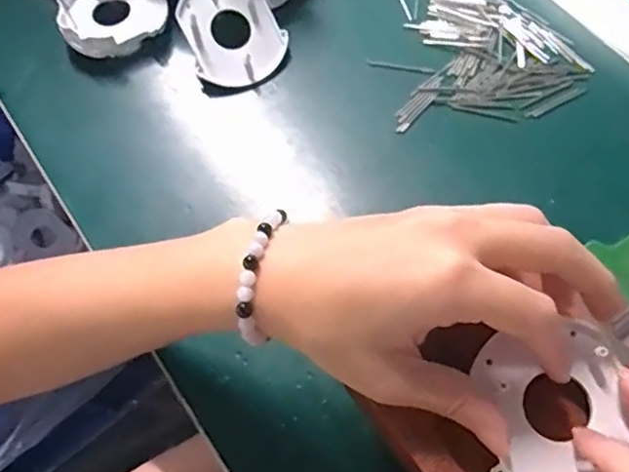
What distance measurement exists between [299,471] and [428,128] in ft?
0.705

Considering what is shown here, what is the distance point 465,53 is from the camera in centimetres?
39.5

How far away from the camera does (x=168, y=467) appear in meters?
0.470

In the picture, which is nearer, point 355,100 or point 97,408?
point 355,100

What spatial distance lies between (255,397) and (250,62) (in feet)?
0.693

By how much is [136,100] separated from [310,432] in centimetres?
24.0

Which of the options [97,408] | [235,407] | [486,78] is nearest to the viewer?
[235,407]

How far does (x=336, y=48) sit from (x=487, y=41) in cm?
10.0

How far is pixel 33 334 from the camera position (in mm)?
260

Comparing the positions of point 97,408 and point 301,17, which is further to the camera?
point 97,408

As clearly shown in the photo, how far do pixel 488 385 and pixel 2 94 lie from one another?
357 mm

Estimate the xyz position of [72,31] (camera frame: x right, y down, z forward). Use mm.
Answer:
(-155, -131, 392)

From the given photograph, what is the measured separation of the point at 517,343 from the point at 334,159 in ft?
0.579

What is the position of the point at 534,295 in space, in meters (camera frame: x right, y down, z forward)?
(0.074, 0.020, 0.198)

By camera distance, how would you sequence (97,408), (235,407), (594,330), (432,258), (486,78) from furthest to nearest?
(97,408), (486,78), (235,407), (594,330), (432,258)

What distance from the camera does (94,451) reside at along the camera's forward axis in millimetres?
750

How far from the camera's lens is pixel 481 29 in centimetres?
40.2

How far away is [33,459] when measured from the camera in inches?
27.43

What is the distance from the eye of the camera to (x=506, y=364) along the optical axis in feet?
0.764

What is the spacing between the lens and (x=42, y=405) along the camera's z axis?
0.541 metres

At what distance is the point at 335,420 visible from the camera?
29.9cm

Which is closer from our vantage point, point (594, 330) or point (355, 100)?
point (594, 330)

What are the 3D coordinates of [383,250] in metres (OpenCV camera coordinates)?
(0.024, 0.005, 0.207)
